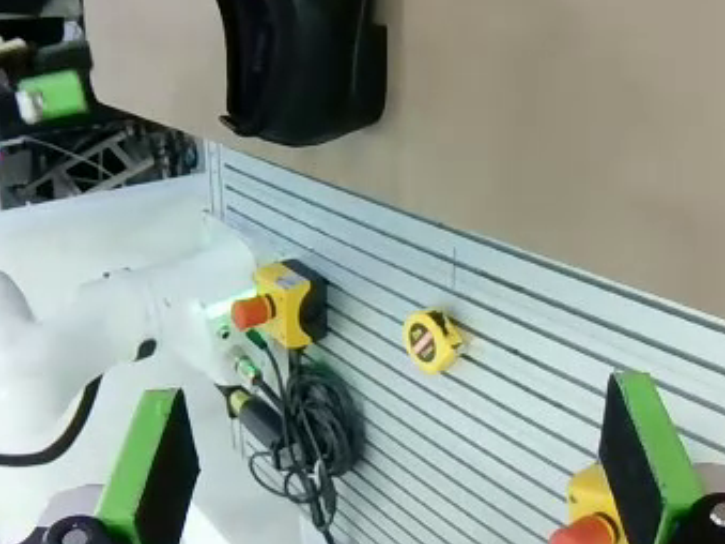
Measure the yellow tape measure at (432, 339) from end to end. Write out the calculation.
Physical span ≈ 5.8 cm
Opposite edges: (415, 314), (449, 365)
Span in pixels = sqrt((449 - 415)^2 + (365 - 314)^2) = 61 px
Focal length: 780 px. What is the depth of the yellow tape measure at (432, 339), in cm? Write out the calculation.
Depth = focal length * physical span / span in pixels = 780 * 5.8 / 61 = 74.2 cm
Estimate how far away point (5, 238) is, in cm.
182.8
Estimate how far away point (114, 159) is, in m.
3.549
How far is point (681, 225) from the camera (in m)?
0.349
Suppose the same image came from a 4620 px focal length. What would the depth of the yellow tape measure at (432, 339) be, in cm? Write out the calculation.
Depth = focal length * physical span / span in pixels = 4620 * 5.8 / 61 = 439.3 cm
